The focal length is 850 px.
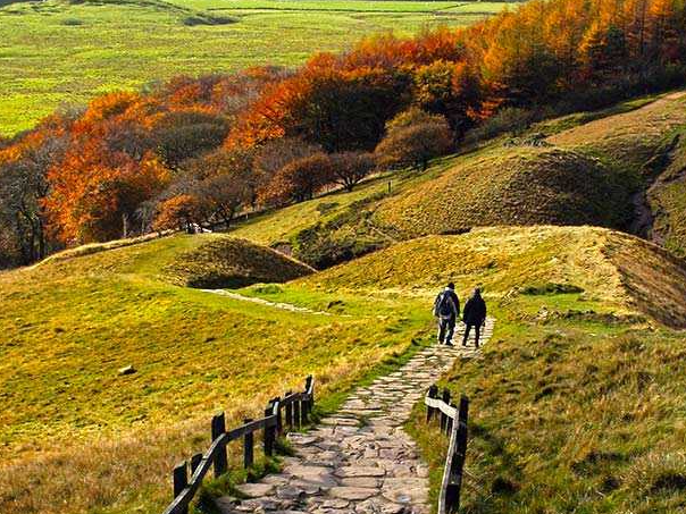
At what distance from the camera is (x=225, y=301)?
155ft

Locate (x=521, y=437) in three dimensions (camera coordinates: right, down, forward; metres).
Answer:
(3.49, 3.52, 16.67)

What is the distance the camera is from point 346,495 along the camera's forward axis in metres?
14.7

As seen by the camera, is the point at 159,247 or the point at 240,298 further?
the point at 159,247

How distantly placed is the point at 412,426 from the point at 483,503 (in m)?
6.38

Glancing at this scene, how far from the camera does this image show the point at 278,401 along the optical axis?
60.2 feet

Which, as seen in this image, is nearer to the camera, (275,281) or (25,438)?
(25,438)

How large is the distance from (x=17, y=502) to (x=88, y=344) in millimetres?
25292

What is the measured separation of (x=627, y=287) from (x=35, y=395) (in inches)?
1061

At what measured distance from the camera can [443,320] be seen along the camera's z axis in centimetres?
3079

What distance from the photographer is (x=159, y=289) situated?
49.8m

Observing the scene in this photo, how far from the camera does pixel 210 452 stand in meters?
14.4

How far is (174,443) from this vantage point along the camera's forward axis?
2135 cm

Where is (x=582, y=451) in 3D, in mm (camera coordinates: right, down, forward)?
(4075, 3310, 14579)

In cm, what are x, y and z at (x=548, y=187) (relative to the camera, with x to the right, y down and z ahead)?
(1840, -622, 7631)

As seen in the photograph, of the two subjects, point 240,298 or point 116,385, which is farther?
point 240,298

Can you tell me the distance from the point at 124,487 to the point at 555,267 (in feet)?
109

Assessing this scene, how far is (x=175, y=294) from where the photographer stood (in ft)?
159

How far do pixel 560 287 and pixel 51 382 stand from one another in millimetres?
23660

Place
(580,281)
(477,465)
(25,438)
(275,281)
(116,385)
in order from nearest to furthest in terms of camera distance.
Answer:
(477,465)
(25,438)
(116,385)
(580,281)
(275,281)

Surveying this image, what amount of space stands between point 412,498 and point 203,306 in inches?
1257

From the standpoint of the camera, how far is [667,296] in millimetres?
42726

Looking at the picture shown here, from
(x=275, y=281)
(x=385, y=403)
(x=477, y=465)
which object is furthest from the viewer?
(x=275, y=281)
